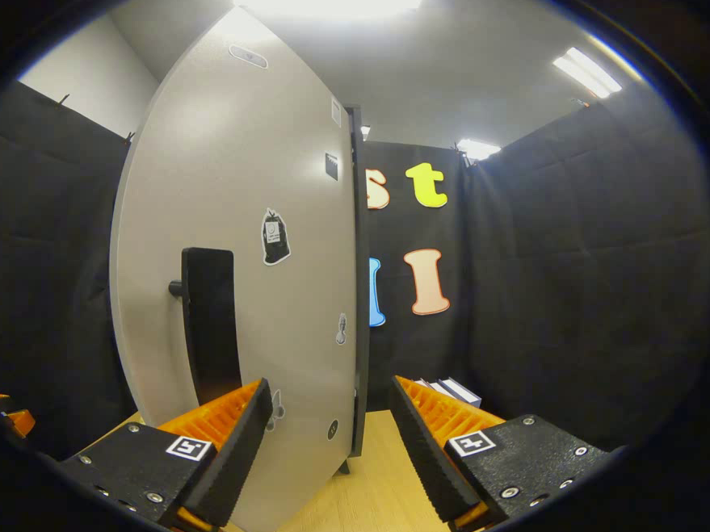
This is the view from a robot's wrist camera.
* **farther from camera (the spot at pixel <400, 182> vs the spot at pixel <271, 152>):** The spot at pixel <400, 182>.
* **closest to lens, the spot at pixel <502, 233> or the spot at pixel <342, 404>:** The spot at pixel <342, 404>.
* **closer one (the spot at pixel <514, 148>, the spot at pixel <346, 101>):** The spot at pixel <514, 148>.
* **the spot at pixel <377, 358> depth:** 92.6 cm.
